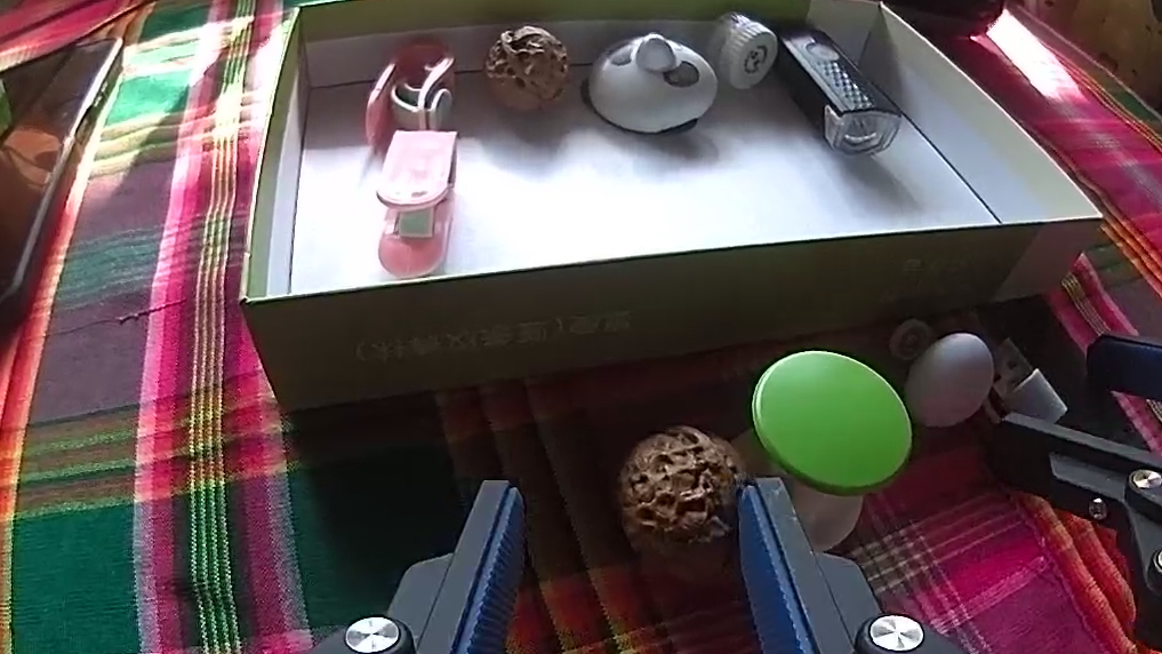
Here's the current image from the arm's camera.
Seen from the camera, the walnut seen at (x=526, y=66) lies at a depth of 8.4 inches.
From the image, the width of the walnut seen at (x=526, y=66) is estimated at 1.1 inches.
